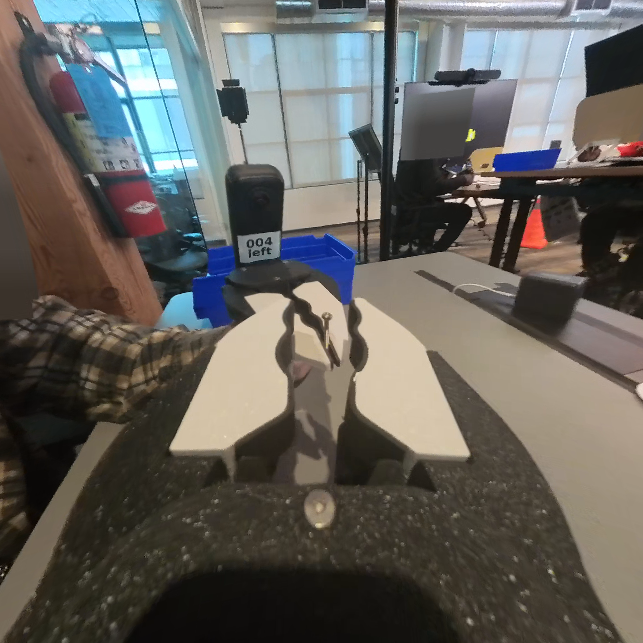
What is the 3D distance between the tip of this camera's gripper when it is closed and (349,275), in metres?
0.36

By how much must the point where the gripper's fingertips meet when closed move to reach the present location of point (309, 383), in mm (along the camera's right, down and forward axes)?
(-15, 88, 202)

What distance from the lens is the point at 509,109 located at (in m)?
3.83

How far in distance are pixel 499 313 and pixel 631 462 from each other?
27.0 cm

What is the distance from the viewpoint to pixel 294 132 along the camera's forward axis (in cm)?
439.5

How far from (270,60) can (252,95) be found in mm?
519

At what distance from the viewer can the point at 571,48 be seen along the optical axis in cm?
481.7

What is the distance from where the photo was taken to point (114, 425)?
0.31 m

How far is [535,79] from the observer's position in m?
4.95

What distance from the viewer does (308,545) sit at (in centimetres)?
4.4

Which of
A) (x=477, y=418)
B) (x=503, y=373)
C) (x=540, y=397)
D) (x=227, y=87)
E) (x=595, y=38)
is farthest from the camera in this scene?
(x=595, y=38)

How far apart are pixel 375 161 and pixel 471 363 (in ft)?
6.02

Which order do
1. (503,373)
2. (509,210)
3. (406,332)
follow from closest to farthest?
(406,332)
(503,373)
(509,210)

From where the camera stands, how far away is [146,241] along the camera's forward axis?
2.12 m

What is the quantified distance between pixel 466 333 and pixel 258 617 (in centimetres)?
44.1

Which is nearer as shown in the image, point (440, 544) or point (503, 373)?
point (440, 544)

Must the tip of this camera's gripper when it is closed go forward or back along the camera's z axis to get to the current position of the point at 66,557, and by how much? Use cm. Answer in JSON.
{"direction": "back", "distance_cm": 9.8}

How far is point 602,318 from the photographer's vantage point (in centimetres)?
41.8

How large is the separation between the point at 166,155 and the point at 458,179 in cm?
406.6

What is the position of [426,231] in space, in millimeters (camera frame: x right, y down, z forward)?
(919, -784, 2361)

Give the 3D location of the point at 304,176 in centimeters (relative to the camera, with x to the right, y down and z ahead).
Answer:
(-29.6, -253.0, 472.4)

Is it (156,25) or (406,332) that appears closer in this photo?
(406,332)

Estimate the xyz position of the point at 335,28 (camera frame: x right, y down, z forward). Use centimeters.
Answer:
(20.4, -420.4, 386.8)

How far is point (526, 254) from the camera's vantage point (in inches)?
118.51

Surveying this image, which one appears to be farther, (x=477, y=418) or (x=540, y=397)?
(x=540, y=397)

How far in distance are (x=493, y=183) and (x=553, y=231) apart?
0.65 meters

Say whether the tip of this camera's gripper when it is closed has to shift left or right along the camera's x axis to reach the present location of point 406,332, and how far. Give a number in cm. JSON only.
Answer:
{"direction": "right", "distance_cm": 3.2}
